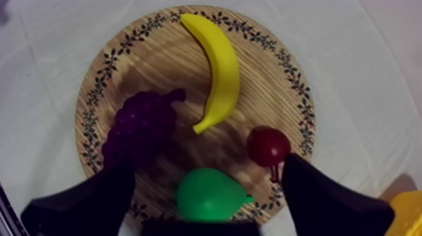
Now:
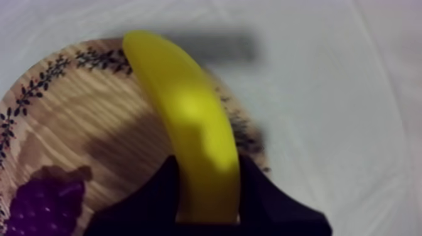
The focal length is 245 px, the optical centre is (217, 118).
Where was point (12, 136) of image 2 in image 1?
[115, 69]
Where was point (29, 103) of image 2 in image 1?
[132, 45]
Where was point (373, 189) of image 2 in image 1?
[386, 121]
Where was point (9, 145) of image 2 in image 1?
[111, 76]
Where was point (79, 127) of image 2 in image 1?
[174, 61]
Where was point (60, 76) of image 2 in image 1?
[158, 27]
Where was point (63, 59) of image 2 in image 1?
[160, 17]
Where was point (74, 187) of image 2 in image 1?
[176, 94]
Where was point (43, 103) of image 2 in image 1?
[145, 45]
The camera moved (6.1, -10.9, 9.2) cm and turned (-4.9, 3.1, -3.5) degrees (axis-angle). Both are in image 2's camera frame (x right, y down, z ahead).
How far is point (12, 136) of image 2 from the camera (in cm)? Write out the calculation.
Same point in image 1: (115, 69)
Lens distortion: too large to triangulate
Depth ≈ 17.5 cm
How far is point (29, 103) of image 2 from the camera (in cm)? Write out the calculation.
Same point in image 1: (132, 45)
Lens distortion: too large to triangulate
Depth ≈ 18.0 cm
